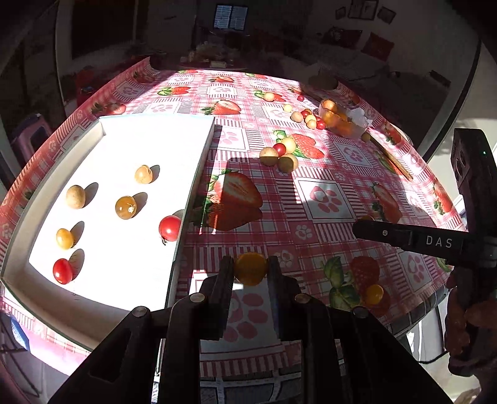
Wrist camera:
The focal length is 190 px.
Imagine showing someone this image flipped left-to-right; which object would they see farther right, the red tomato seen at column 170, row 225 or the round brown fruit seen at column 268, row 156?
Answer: the red tomato
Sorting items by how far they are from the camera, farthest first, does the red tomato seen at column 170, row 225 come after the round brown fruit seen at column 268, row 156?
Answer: yes
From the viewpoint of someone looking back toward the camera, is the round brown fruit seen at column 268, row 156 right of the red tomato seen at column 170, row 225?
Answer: no
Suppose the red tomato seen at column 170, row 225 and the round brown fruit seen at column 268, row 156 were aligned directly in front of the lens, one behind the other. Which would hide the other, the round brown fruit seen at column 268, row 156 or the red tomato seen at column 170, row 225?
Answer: the red tomato
